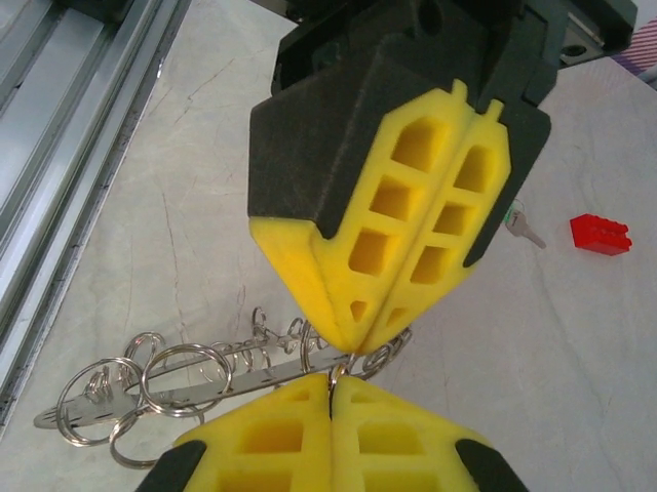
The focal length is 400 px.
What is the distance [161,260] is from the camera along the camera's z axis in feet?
0.768

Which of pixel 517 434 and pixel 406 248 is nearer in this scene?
pixel 406 248

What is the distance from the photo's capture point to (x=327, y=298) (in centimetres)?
8.6

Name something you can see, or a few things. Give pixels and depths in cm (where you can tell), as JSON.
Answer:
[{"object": "red brick", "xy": [601, 234], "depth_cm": 40.9}, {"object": "green key", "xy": [524, 228], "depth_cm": 38.8}, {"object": "keyring", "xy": [195, 374]}]

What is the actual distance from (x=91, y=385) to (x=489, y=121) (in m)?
0.212

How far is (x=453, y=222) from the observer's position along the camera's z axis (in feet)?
0.311

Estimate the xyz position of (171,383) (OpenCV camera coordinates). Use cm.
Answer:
(-8.2, 7.4, 21.7)

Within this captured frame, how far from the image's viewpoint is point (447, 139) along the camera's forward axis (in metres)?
0.079

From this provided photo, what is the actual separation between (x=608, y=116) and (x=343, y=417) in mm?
645

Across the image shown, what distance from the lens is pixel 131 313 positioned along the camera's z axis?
8.62 inches

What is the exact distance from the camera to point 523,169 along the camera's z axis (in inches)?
3.67

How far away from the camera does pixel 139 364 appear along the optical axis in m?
0.212

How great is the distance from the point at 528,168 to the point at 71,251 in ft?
0.730

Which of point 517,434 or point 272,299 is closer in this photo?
point 272,299

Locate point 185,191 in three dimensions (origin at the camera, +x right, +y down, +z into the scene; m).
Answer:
(-0.087, -0.035, 0.253)

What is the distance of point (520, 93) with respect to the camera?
0.083 metres

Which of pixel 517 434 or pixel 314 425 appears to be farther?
pixel 517 434
